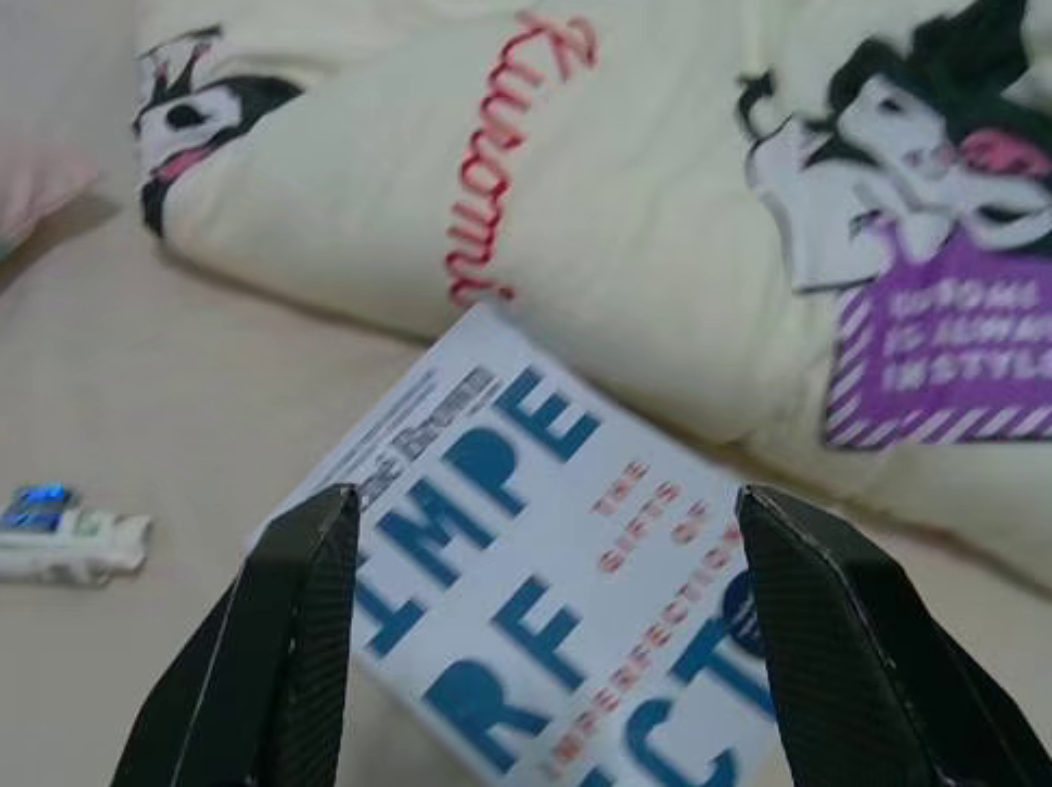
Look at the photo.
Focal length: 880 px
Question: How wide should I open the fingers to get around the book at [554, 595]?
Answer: 7.7 inches

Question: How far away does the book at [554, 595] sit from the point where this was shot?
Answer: 13.1 inches

